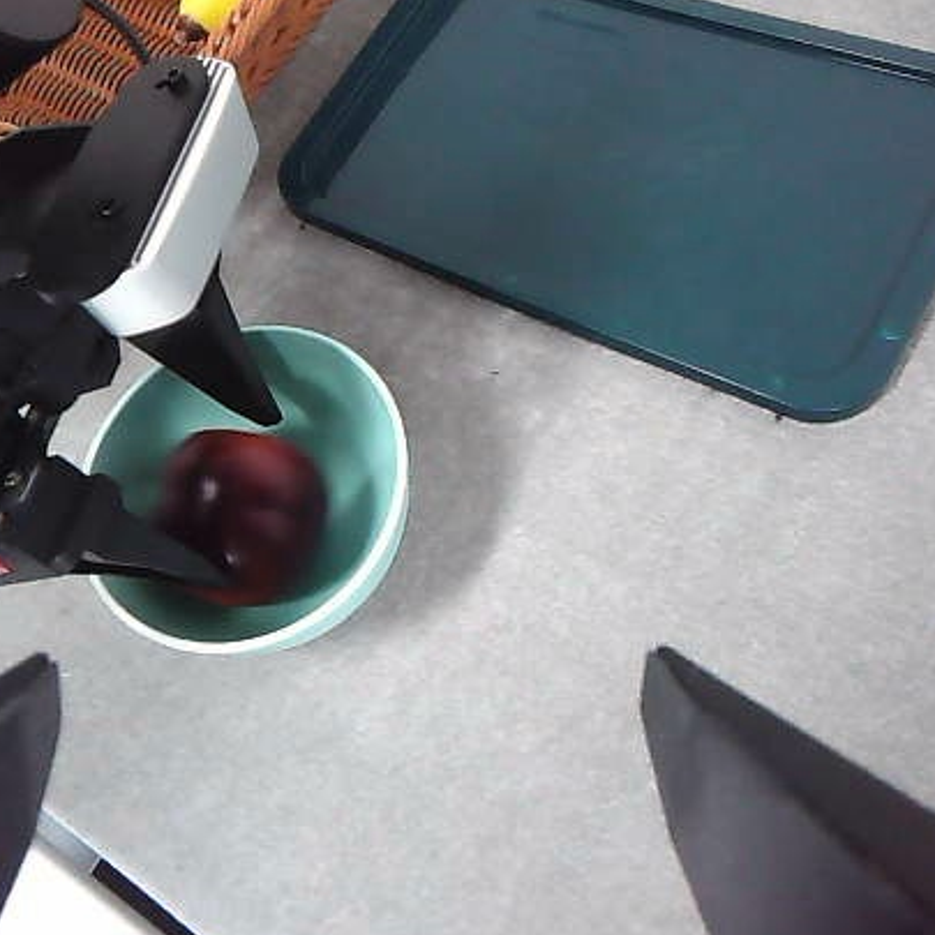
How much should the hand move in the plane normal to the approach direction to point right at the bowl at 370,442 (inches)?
right by 0.3 in, then down by 2.5 in
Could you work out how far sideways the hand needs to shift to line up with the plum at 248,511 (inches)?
left by 1.4 in
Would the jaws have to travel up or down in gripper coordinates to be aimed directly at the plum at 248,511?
down
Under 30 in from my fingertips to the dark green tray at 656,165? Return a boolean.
true
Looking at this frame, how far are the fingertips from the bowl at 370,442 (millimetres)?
~246 mm
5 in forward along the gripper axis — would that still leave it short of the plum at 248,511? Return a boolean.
true
